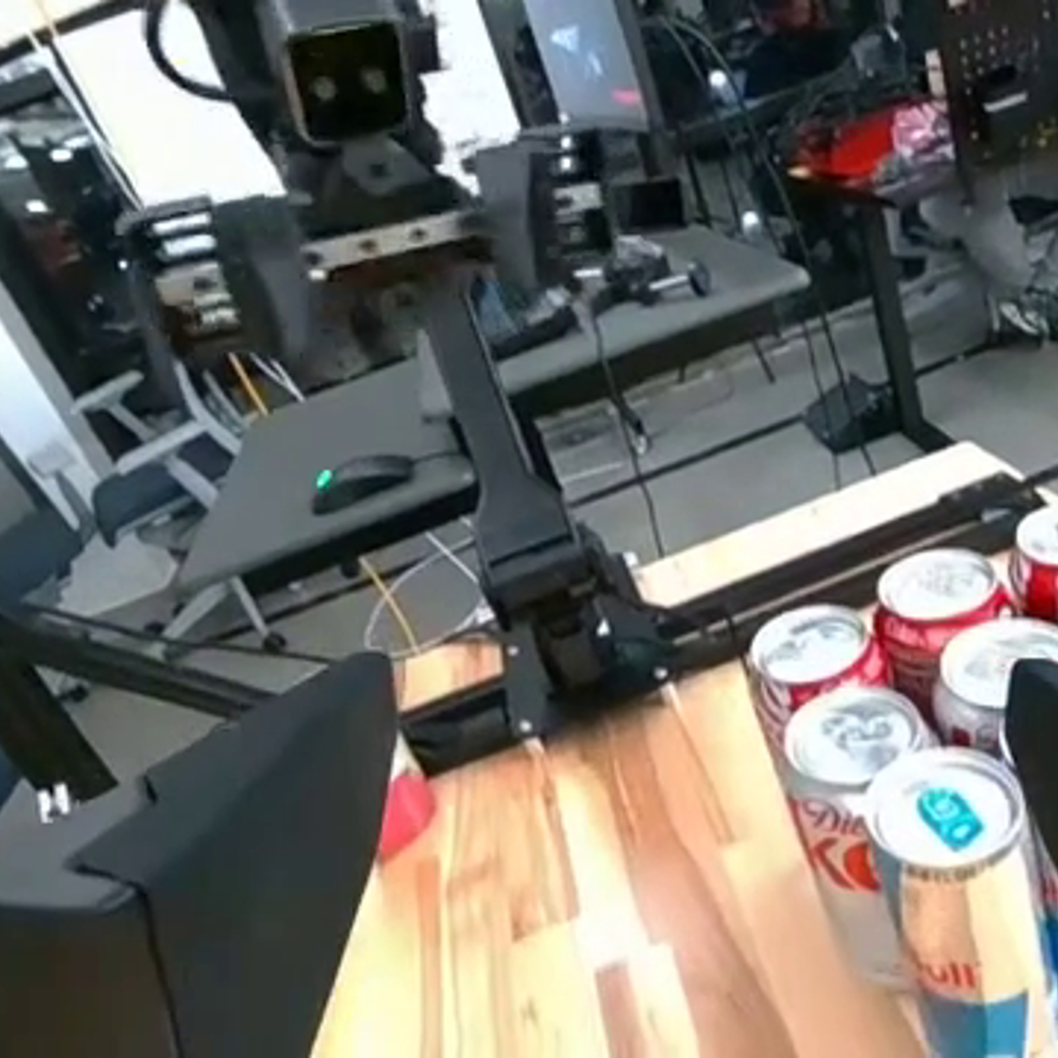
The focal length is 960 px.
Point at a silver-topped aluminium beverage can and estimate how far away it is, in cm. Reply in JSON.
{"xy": [856, 730], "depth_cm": 37.9}
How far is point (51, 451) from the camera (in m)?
3.110
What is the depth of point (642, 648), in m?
0.718
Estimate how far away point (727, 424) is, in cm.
324.8
